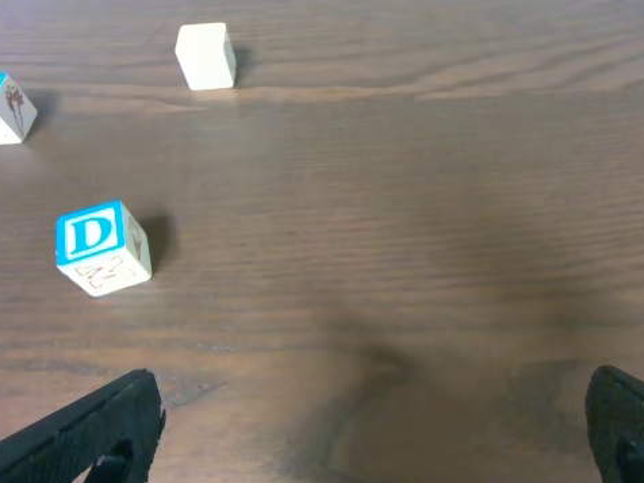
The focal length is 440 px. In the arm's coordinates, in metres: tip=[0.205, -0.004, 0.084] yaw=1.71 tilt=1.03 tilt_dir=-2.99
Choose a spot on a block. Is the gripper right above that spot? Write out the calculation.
Block: pixel (102, 241)
Spot straight below the gripper: (371, 465)
Error right in the picture: about -0.120 m
Error up in the picture: about 0.086 m
Picture right, in the arm's axes = (cos(yaw), sin(yaw)) = (cos(1.71), sin(1.71)) = (-0.139, 0.990)
Picture up, in the arm's axes = (-sin(yaw), cos(yaw)) = (-0.990, -0.139)
Move = error right * picture right + error up * picture up = -0.120 * (-0.139, 0.990) + 0.086 * (-0.990, -0.139) = (-0.068, -0.131) m
Target = tip + move = (0.205, -0.004) + (-0.068, -0.131) = (0.137, -0.135) m
Length of the move = sqrt((-0.068)^2 + (-0.131)^2) = 0.148 m
Lined up (within 0.02 m)? 0.148 >= 0.02, so no
